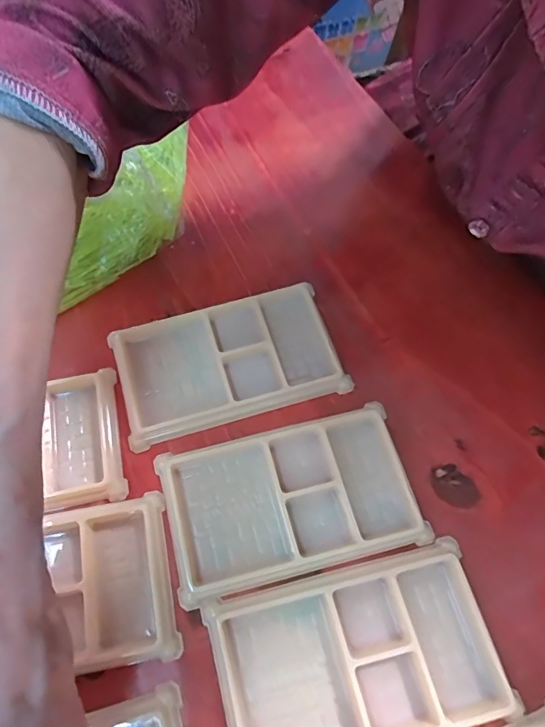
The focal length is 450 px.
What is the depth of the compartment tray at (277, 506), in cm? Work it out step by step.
Edge pixels: (172, 543), (407, 476)
Physical span ≈ 13.4 cm
Apparent span = √((407 - 172)² + (543 - 476)²) = 244 px
Depth = focal length × physical span / apparent span = 450 × 13.4 / 244 = 24.7 cm
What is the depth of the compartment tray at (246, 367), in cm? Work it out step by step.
Edge pixels: (122, 391), (328, 332)
Physical span ≈ 13.3 cm
Apparent span = √((328 - 122)² + (391 - 332)²) = 214 px
Depth = focal length × physical span / apparent span = 450 × 13.3 / 214 = 28.0 cm
